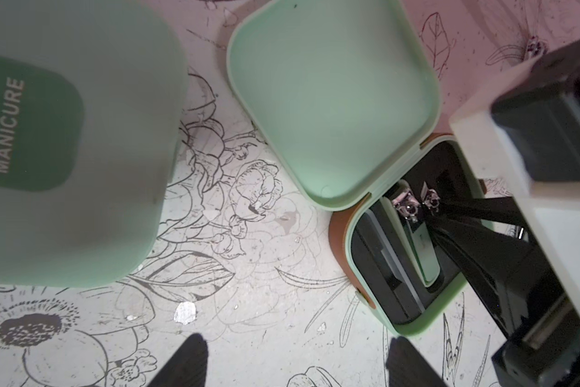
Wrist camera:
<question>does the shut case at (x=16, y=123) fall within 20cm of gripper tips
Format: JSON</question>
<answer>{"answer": true}</answer>
